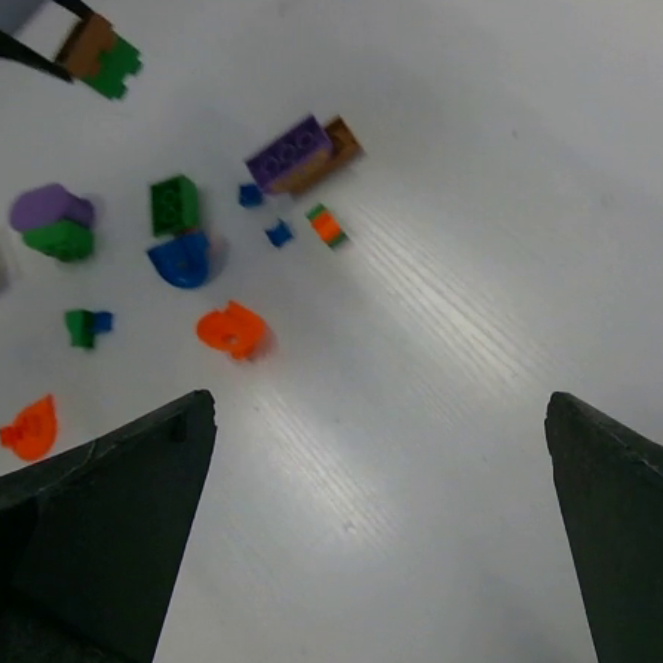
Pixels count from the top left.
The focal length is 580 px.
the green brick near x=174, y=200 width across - 3.5 centimeters
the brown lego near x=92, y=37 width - 2.0 centimeters
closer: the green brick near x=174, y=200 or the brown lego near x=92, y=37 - the brown lego
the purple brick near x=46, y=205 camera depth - 47.5 centimeters
